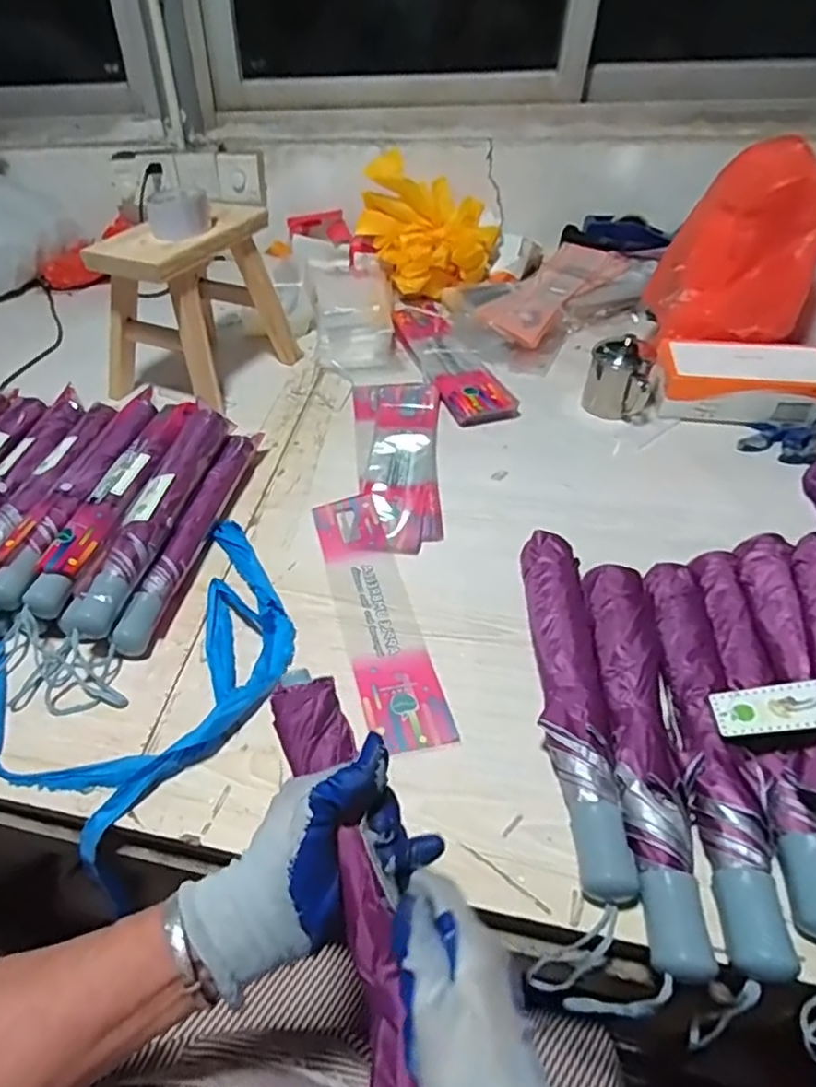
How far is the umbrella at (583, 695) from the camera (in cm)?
54.7
